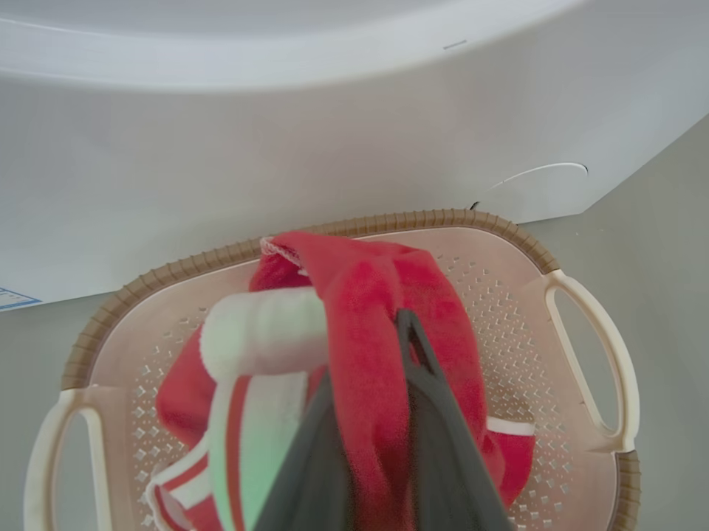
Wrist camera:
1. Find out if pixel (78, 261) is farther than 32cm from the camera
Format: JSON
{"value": false}
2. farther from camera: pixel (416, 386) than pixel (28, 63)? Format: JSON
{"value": false}
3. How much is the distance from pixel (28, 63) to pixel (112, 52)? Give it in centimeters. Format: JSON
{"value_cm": 2.5}
